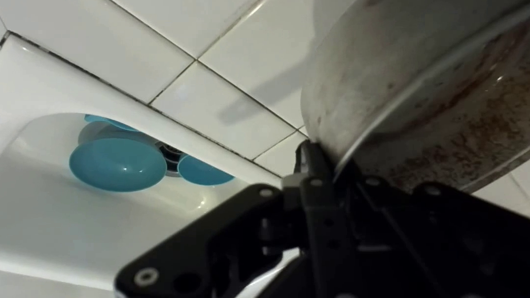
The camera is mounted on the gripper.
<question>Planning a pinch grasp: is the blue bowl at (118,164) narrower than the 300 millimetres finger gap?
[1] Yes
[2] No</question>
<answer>1</answer>
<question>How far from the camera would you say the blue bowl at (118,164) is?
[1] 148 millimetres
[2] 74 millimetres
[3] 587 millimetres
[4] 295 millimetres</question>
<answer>3</answer>
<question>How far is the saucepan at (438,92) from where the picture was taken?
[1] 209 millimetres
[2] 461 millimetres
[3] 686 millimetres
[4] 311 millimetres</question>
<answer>1</answer>
